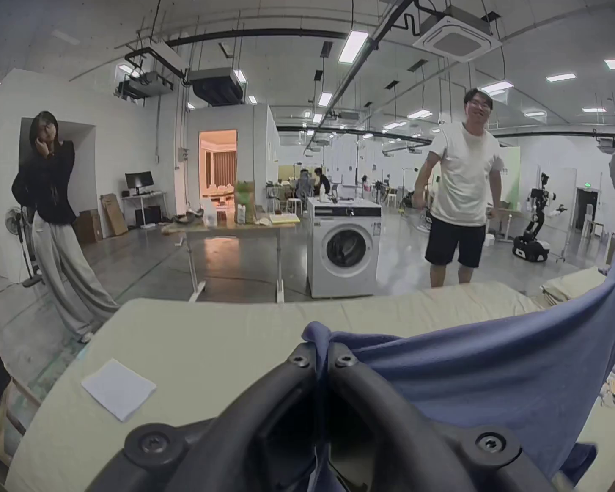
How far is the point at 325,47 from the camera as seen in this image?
18.523 feet

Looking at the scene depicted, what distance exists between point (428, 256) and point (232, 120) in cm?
628.4

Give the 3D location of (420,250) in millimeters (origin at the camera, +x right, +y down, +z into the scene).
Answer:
(1862, 76, 3682)

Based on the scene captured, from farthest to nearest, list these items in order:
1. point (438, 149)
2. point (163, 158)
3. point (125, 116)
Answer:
point (163, 158), point (125, 116), point (438, 149)

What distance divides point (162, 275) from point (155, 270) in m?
0.227

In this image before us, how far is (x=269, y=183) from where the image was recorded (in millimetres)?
6493

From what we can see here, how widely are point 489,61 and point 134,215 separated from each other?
10.939 meters

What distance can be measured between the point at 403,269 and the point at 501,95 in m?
8.970

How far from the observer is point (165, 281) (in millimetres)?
2347

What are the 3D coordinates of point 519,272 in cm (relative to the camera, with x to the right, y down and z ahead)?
(306.4, 40.9, 256.5)

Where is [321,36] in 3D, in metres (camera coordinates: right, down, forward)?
(0.194, -3.763, 3.220)

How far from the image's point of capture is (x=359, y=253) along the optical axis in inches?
82.65

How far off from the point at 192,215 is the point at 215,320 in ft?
3.843

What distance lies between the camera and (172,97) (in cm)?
484.8

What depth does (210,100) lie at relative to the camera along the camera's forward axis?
5220 millimetres

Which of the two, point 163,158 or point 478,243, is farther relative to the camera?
point 163,158

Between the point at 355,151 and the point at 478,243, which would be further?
the point at 355,151

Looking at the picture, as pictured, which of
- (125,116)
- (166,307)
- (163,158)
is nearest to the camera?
(166,307)

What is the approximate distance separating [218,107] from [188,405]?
7.117m

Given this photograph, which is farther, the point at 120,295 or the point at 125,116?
the point at 125,116

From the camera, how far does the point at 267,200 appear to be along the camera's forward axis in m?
6.541

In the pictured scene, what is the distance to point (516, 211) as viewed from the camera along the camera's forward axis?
3.594 metres

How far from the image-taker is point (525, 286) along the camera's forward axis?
7.128 ft
